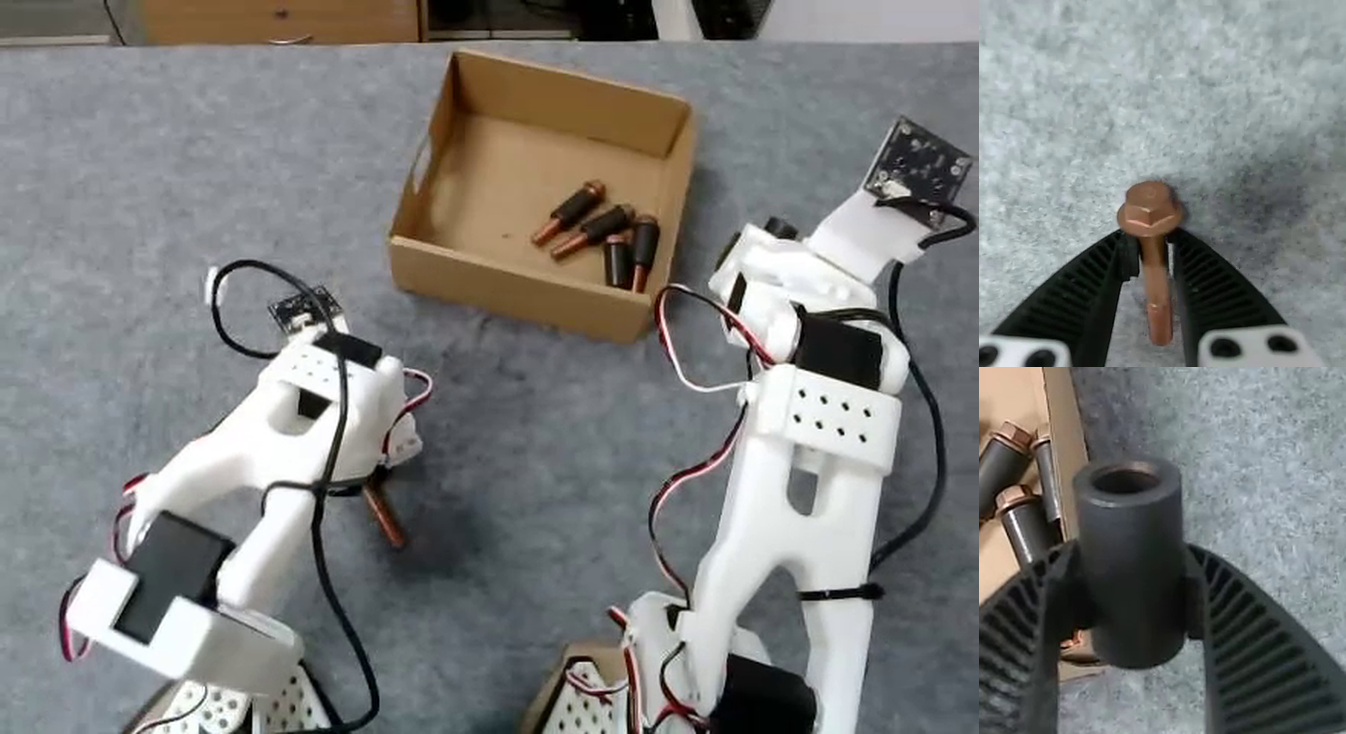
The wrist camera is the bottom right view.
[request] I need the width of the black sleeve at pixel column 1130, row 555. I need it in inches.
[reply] 0.8
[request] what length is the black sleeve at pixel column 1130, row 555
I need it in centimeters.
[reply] 4.2
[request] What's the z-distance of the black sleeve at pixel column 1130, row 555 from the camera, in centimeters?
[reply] 11.6
